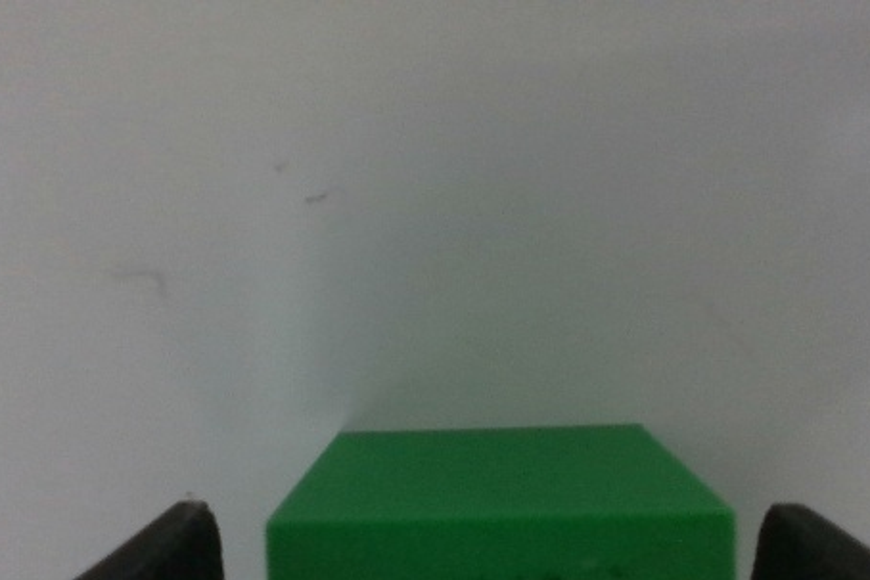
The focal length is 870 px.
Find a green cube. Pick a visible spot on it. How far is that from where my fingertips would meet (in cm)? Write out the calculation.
Where the fingertips would meet: pixel (485, 573), depth: about 11.9 cm
Green cube: pixel (499, 557), depth: about 10.0 cm
Ahead = object depth - fingertip depth = 10.0 - 11.9 = -1.9 cm
Right of the fingertips: about 0.1 cm
Down from the fingertips: about -0.7 cm
Total distance = sqrt(ahead^2 + right^2 + down^2) = sqrt((-1.9)^2 + 0.1^2 + (-0.7)^2) = 2.0 cm
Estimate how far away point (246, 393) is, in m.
0.146
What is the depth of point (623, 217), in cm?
14.3
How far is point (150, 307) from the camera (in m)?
0.145
